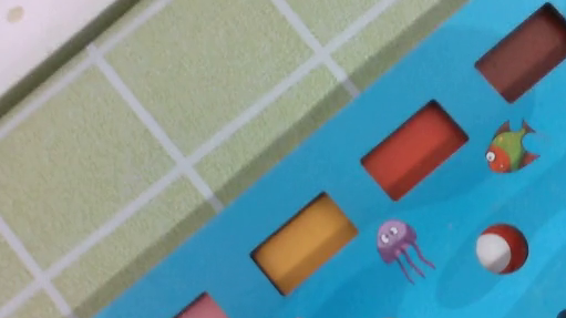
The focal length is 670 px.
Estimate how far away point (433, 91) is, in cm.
16.9
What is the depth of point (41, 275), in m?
0.175
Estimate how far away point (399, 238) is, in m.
0.165
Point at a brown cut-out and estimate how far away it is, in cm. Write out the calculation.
Position in the image: (543, 40)
Endpoints: (511, 31), (547, 73)
Apparent span = sqrt((547 - 511)**2 + (73 - 31)**2) = 55 px
Actual span ~ 1.4 cm
Distance from the camera = focal length * actual span / apparent span = 670 * 1.4 / 55 = 17.1 cm
